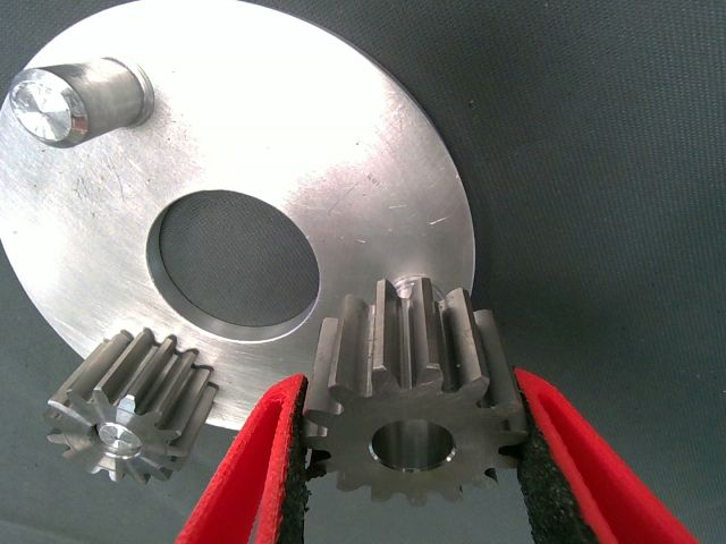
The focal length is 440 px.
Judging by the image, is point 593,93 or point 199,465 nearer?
point 593,93

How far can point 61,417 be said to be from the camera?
0.121 metres

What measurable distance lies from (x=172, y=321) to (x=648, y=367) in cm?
15.3

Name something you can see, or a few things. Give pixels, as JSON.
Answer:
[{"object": "carrier pin", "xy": [408, 286]}]

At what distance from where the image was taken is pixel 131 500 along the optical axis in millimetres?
201

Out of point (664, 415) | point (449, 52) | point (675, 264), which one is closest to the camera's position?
point (449, 52)

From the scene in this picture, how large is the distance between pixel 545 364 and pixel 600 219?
2.03 inches

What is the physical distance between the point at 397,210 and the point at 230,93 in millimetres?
48

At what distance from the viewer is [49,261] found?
5.05 inches

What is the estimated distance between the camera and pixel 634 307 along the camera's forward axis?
0.129 metres

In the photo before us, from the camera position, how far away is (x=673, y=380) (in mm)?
143

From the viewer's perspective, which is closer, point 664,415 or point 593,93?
point 593,93

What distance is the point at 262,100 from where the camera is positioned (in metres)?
0.101

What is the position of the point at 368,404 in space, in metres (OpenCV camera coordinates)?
(0.000, 0.022, 0.077)

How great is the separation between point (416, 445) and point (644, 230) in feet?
0.279

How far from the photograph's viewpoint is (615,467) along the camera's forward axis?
2.61 inches

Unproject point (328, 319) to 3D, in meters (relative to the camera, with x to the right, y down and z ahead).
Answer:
(-0.008, 0.009, 0.096)

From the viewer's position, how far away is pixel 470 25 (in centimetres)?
9.5
